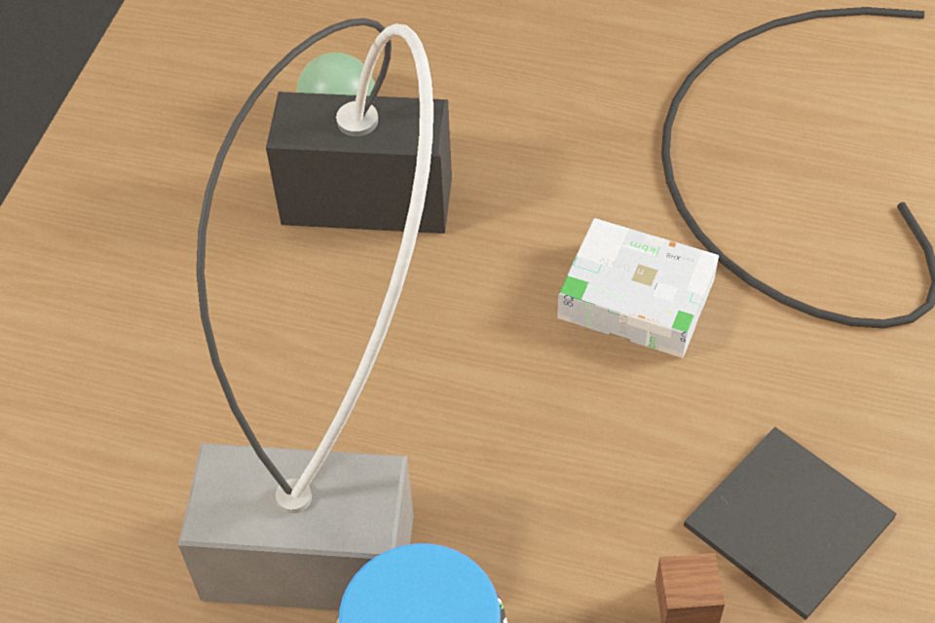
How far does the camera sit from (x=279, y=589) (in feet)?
2.77

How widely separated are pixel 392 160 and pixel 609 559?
29.3 cm

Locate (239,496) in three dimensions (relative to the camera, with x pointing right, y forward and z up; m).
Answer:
(-0.127, 0.822, -0.103)

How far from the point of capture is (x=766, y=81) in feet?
3.62

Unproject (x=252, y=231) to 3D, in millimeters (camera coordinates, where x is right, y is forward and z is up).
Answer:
(-149, 1030, 56)

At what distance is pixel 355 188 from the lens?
3.251 ft

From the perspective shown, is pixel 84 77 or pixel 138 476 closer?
pixel 138 476

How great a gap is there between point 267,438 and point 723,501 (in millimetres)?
285

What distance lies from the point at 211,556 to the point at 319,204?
0.939ft

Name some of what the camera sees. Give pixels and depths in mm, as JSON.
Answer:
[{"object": "tile", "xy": [790, 522], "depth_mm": 881}, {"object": "block", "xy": [690, 589], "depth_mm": 830}]

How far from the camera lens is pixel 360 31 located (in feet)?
3.75

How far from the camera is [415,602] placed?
0.74 metres

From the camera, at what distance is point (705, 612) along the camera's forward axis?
0.83 meters

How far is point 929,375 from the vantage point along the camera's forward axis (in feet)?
3.11

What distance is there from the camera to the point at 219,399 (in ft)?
3.12

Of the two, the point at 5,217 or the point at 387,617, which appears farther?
the point at 5,217

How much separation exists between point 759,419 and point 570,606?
17.7 centimetres

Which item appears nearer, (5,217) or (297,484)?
(297,484)
